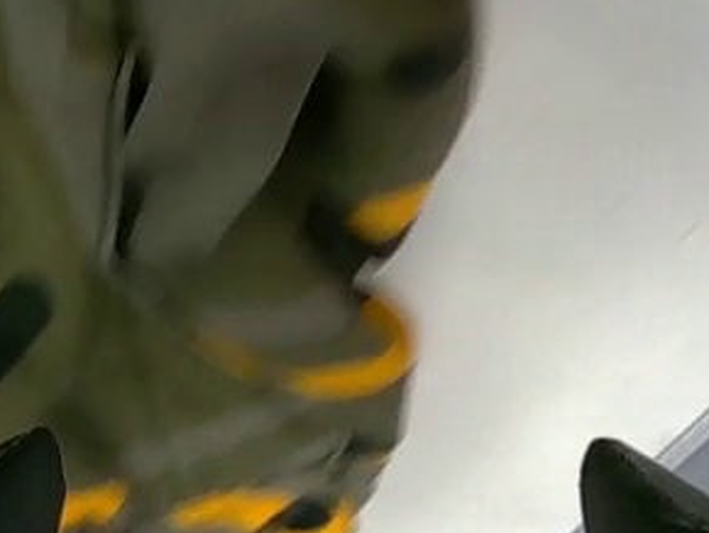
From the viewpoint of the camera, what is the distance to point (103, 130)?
179 mm

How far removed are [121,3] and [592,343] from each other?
19.1 centimetres

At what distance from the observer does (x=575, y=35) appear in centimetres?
25.1

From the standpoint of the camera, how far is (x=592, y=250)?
0.935ft

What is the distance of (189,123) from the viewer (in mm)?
180

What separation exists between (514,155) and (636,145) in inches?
1.31

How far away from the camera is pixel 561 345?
0.304 m

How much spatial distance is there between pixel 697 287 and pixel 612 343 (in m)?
0.031

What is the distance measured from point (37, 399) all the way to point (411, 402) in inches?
5.50

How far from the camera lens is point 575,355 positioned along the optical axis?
0.306 meters

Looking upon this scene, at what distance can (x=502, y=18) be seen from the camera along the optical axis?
0.819 feet

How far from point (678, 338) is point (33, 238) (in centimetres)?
19.9

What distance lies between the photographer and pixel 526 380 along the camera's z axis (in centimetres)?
31.2

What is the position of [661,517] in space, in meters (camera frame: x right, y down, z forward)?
(0.036, 0.030, 0.111)

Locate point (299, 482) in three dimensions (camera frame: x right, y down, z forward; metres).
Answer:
(-0.015, 0.058, 0.254)

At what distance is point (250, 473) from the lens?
0.245 meters

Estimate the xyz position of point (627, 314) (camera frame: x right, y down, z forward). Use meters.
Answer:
(0.085, 0.015, 0.296)

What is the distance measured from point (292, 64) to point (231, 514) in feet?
0.440
